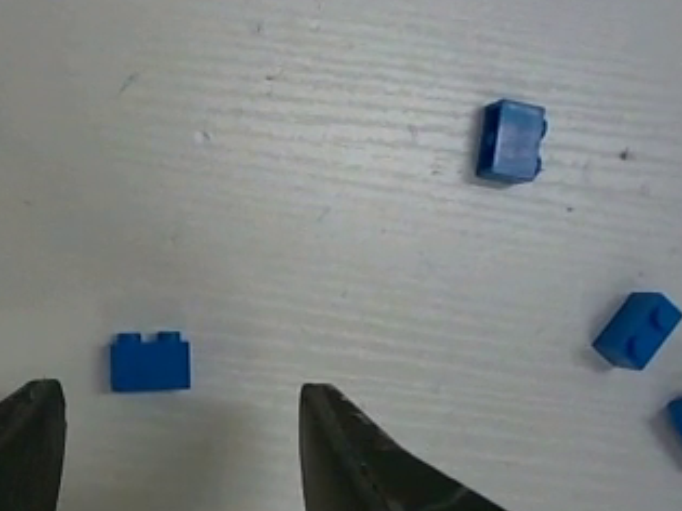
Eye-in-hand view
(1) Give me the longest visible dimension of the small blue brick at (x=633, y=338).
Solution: 0.7 inches
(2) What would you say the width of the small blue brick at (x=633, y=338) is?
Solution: 0.5 inches
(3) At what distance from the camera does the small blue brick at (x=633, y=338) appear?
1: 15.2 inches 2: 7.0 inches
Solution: 2
